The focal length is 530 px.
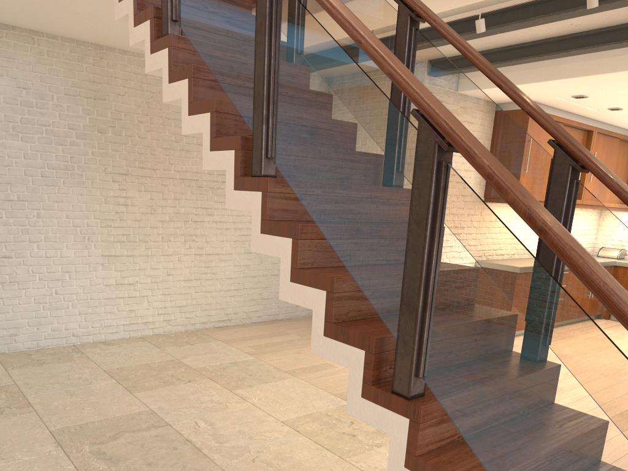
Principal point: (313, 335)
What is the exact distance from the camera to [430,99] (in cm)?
174

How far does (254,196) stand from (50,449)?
6.79 feet

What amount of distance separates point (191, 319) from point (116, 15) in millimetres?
3335

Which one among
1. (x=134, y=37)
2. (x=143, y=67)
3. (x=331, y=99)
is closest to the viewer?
(x=331, y=99)

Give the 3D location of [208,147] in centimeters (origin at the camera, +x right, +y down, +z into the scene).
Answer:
(-55, -98, 280)

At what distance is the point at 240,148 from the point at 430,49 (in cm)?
114

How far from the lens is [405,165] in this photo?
1.86m

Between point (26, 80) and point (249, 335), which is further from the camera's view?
point (249, 335)

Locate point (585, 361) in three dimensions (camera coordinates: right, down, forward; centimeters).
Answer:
(74, 7, 145)

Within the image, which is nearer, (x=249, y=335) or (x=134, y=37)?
(x=134, y=37)

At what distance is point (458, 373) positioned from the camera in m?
1.79

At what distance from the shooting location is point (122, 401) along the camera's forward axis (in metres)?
4.11

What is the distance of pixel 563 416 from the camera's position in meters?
1.52

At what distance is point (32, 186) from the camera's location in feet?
16.1

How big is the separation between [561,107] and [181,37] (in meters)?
5.16

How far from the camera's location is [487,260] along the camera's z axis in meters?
1.65

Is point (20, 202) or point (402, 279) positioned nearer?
point (402, 279)

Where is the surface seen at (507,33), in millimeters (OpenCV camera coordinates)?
(1643, -2562, 4539)

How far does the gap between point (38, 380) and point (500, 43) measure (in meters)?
4.99

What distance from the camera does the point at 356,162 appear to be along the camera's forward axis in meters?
2.04

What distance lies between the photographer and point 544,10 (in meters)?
3.75

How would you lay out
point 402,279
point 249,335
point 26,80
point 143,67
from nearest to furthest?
point 402,279 → point 26,80 → point 143,67 → point 249,335

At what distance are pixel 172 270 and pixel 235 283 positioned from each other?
85 cm
